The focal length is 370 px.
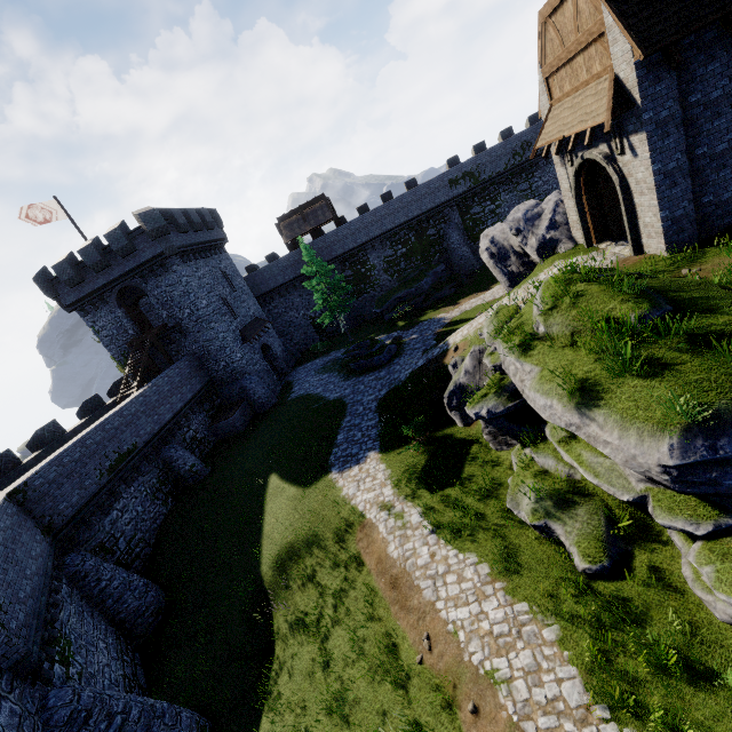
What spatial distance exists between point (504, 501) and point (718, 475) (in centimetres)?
643

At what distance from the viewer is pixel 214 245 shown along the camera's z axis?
3356 centimetres

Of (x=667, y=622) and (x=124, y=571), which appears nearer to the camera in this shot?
(x=667, y=622)

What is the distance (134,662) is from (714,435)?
844 inches

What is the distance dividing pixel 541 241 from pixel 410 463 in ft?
42.6

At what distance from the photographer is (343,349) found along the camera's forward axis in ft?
116

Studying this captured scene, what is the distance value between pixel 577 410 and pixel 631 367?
1.36 meters

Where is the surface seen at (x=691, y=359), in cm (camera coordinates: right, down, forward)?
(627, -12, 705)

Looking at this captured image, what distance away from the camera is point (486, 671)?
8148mm

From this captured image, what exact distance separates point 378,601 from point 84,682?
9.62m

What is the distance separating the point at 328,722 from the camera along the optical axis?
10.1m

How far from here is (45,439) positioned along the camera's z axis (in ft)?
69.6

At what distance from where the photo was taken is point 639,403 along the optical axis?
6941 millimetres

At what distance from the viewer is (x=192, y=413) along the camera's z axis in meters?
27.8

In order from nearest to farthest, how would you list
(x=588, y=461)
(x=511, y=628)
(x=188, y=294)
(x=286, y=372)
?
(x=511, y=628) < (x=588, y=461) < (x=188, y=294) < (x=286, y=372)

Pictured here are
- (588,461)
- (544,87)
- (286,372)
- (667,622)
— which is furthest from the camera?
(286,372)

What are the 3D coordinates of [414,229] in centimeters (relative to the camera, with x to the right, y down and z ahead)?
(521, -1465, 3922)

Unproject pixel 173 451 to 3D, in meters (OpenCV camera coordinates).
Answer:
(-12.50, 5.53, 23.73)

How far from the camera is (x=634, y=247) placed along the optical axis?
13.5 metres

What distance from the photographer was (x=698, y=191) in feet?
38.4

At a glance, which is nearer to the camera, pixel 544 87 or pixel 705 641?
pixel 705 641

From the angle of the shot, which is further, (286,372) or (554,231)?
(286,372)

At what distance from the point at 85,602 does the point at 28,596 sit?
5489 mm
